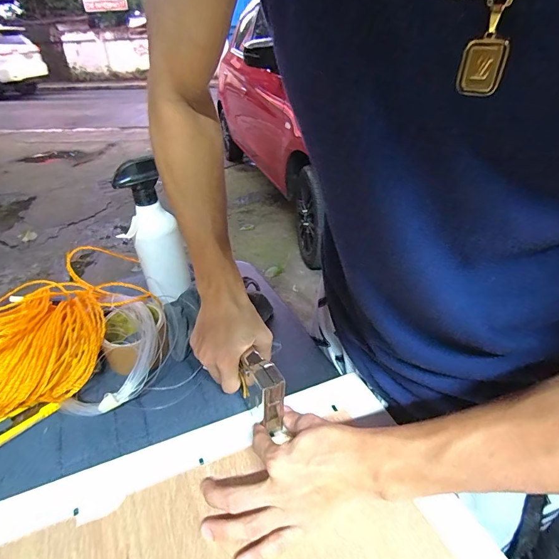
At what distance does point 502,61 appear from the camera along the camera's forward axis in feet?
0.415

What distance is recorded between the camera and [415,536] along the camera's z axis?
303mm

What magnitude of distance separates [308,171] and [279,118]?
0.448 metres

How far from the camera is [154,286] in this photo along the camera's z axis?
50.9 centimetres

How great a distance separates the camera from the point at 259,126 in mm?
2005

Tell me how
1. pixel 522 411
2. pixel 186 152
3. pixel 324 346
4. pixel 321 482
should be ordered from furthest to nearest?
1. pixel 324 346
2. pixel 186 152
3. pixel 321 482
4. pixel 522 411

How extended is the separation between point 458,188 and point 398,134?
0.048 m

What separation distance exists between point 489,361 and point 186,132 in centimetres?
34.1

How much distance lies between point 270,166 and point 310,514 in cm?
200.0

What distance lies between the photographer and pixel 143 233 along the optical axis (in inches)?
18.81

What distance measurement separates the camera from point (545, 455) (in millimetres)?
219

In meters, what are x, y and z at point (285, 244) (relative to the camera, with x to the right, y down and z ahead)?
(0.030, -0.225, 2.208)

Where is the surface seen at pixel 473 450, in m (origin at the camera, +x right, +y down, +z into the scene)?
(0.126, 0.111, 0.245)

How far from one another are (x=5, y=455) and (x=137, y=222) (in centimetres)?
30.5

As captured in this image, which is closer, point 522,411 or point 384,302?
point 522,411

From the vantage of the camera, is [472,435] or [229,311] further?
[229,311]

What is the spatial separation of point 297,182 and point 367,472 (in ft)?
6.474

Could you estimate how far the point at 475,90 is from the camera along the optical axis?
0.136 m

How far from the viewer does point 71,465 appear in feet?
1.171

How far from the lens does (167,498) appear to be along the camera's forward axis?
0.318 metres

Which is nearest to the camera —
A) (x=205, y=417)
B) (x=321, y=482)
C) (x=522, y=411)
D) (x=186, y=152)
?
(x=522, y=411)

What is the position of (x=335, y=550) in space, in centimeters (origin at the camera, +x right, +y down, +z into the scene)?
(4.3, 21.4, 29.0)

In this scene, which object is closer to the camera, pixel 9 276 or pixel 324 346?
pixel 324 346
